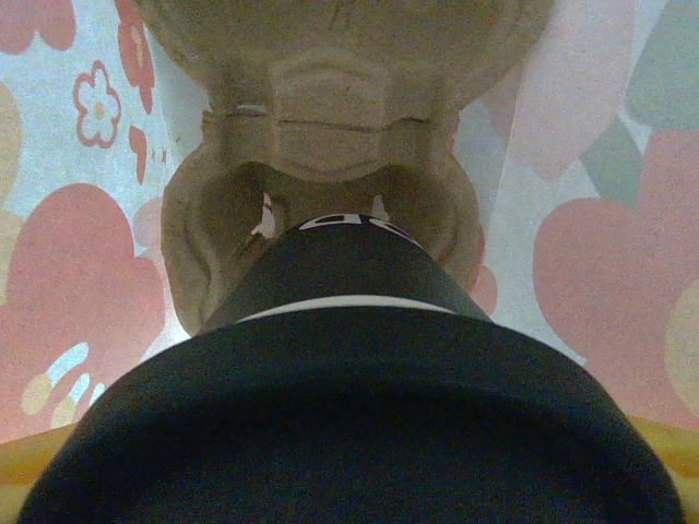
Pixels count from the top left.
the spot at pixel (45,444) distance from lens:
7.4 centimetres
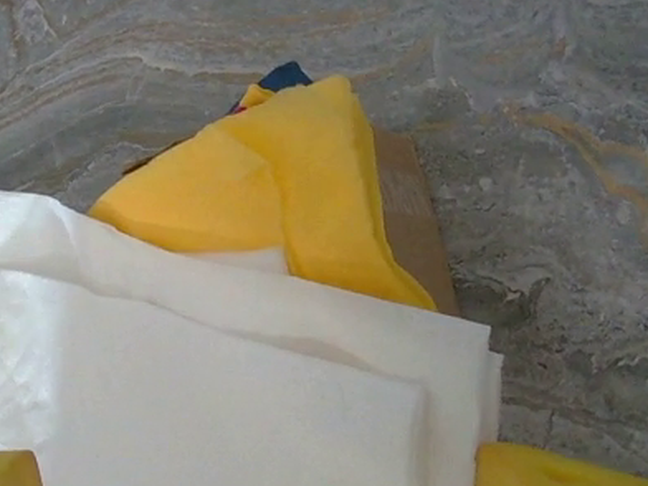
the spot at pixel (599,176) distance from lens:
16.3 centimetres
